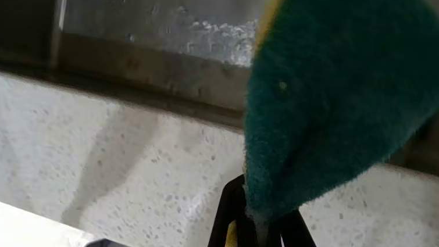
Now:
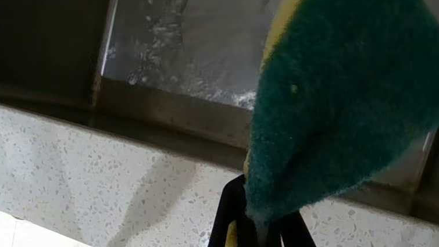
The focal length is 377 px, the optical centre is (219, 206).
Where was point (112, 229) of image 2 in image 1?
[66, 196]
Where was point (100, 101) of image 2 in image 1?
[60, 58]
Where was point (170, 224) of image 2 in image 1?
[131, 188]
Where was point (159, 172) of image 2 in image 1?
[116, 127]
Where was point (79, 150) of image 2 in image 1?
[21, 104]
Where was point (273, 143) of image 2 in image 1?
on the gripper
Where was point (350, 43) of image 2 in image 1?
on the gripper
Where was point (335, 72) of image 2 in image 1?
on the gripper
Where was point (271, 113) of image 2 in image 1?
on the gripper
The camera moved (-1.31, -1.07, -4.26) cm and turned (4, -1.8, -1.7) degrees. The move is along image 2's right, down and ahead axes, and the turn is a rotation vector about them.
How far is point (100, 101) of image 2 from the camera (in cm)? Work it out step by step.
Match in image 1: (60, 58)
Lens distortion: small
With the camera's turn undone = (60, 58) rotated by (-4, 1.8, 1.7) degrees = (81, 85)
Shift in x = 81 - 100 = -19 px
Pixels from centre = 81 - 219 = -138 px
Depth = (focal length * move right - pixels from centre * move ahead) / shift = (377 * (-1.31) - (-138) * (-4.26)) / (-19) = (-493.87 - 587.88) / (-19) = -1081.75 / (-19) = 56.9 cm
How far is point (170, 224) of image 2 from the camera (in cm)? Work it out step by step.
Match in image 1: (131, 188)
Lens distortion: small
With the camera's turn undone = (131, 188) rotated by (-4, 1.8, 1.7) degrees = (144, 212)
Shift in x = 144 - 170 = -26 px
Pixels from centre = 144 - 219 = -75 px
Depth = (focal length * move right - pixels from centre * move ahead) / shift = (377 * (-1.31) - (-75) * (-4.26)) / (-26) = (-493.87 - 319.5) / (-26) = -813.37 / (-26) = 31.3 cm
